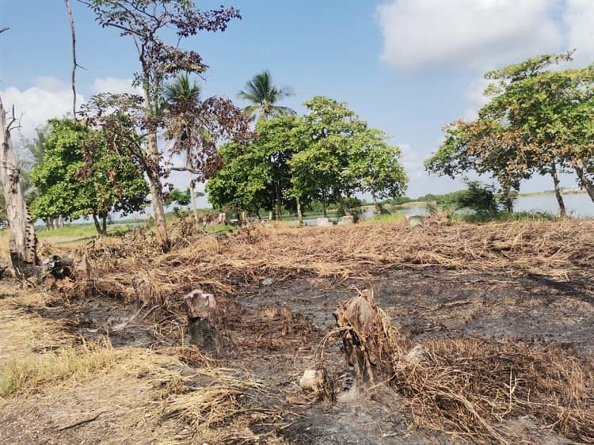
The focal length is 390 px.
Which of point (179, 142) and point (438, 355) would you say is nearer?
point (438, 355)

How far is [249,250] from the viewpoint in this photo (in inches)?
363

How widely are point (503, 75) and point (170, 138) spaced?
11.4 meters

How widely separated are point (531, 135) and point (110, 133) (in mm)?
12544

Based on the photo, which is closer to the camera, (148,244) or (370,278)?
(370,278)

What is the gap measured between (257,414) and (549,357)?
241 cm

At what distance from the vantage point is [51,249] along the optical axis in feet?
40.6

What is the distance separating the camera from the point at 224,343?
3963 mm

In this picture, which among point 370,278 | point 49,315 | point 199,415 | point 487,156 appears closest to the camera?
point 199,415

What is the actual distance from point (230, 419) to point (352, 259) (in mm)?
5685

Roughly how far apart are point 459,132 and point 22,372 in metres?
14.0

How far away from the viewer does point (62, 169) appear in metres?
23.2

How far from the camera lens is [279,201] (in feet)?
88.7

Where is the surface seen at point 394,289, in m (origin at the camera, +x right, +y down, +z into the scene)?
(1.48, 1.02, 6.00)

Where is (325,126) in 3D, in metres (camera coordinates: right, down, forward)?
(1.53, -5.22, 21.33)

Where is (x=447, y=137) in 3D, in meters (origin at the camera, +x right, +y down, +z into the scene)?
(5.63, -3.19, 14.75)

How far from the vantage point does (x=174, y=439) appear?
7.47 ft

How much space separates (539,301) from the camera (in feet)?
15.9

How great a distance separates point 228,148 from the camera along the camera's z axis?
27.2 m

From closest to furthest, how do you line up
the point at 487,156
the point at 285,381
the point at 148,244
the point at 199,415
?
1. the point at 199,415
2. the point at 285,381
3. the point at 148,244
4. the point at 487,156

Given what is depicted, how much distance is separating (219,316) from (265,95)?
29.6 metres

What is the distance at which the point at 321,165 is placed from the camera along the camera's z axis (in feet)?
66.9

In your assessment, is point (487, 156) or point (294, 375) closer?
point (294, 375)
